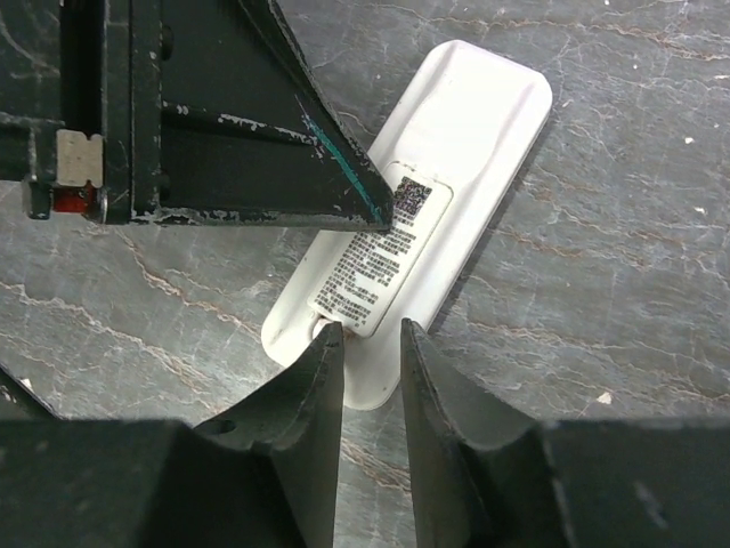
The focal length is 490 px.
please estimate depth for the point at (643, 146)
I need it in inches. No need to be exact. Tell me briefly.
Along the camera's viewing axis, the point at (643, 146) is 7 inches out.

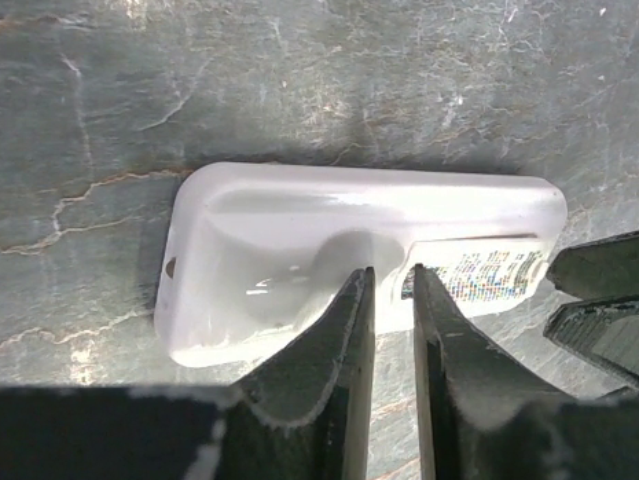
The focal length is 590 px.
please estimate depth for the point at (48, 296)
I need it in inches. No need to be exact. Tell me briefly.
Along the camera's viewing axis, the point at (48, 296) is 5 inches out.

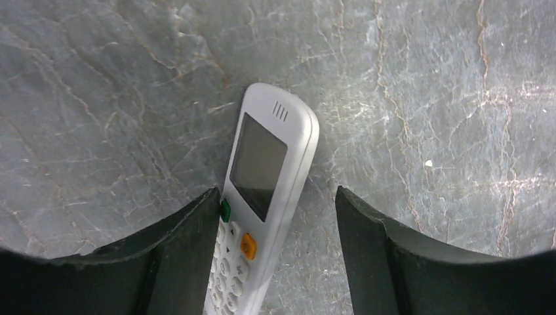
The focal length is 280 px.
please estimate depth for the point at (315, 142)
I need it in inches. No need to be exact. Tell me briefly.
Along the camera's viewing axis, the point at (315, 142) is 4 inches out.

